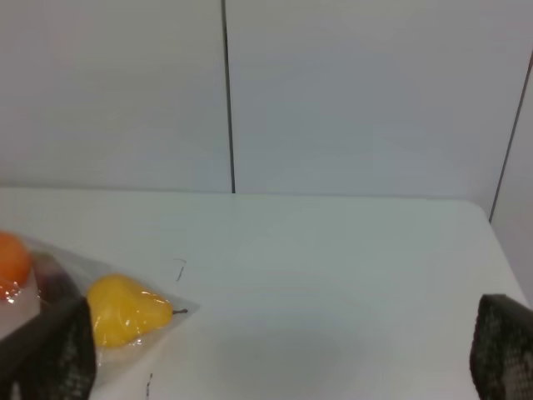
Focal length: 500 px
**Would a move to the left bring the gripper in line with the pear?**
yes

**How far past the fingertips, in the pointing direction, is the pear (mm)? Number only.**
341

